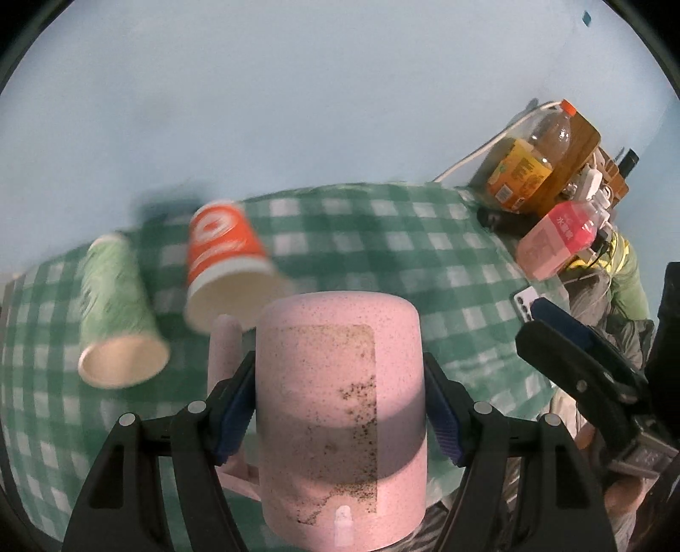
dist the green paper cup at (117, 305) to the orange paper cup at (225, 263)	99 millimetres
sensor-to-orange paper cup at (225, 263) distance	178 millimetres
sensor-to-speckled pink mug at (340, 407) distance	72 millimetres
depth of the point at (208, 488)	44 millimetres
